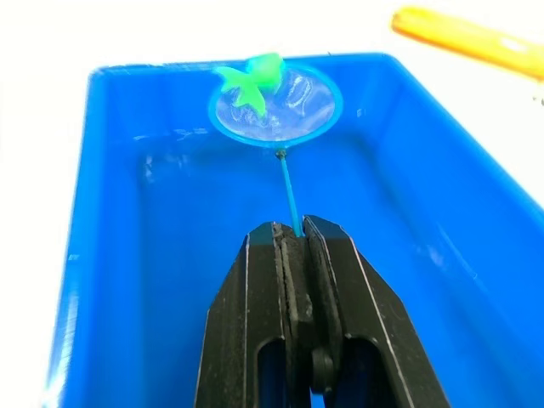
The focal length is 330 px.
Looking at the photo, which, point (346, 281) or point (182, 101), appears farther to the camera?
point (182, 101)

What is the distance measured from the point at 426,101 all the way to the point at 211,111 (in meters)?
0.127

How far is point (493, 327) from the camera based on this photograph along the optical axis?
0.161 meters

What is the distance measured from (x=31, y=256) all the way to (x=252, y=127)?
145mm

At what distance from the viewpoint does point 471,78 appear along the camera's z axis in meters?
0.377

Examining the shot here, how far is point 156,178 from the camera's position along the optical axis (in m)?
0.222

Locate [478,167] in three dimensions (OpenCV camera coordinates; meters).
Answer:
(0.106, -0.018, 0.168)

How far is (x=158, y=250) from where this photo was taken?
0.189 meters

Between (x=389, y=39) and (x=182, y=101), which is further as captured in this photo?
(x=389, y=39)

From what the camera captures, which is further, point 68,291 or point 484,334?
point 484,334

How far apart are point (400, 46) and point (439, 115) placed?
27.3cm

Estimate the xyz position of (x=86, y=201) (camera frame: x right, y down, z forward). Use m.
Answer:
(-0.075, 0.000, 0.134)

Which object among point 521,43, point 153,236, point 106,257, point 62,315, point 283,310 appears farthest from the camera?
point 521,43

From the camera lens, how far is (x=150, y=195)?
21.3 cm

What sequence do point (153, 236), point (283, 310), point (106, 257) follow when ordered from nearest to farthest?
point (283, 310) < point (106, 257) < point (153, 236)

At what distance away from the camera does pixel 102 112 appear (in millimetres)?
174

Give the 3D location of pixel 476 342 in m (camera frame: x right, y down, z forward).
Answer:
(0.105, 0.073, 0.169)

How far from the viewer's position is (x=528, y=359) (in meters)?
0.147

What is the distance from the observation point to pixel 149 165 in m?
0.225

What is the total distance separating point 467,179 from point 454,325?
7.9 centimetres

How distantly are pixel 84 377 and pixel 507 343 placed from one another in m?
0.177

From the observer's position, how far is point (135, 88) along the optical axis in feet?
0.646

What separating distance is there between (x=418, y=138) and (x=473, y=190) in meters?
0.048
